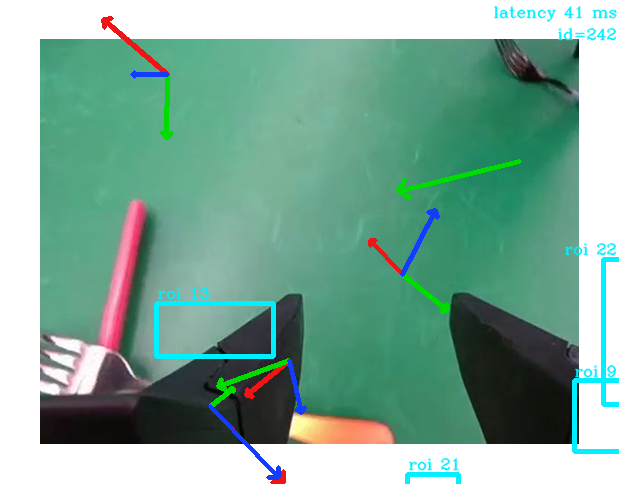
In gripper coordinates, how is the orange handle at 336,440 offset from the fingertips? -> Left: 1.2cm; down: 11.1cm; forward: 6.5cm
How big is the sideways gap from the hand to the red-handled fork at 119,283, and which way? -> Left: 12.5cm
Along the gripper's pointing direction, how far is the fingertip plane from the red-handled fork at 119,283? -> 9.7cm
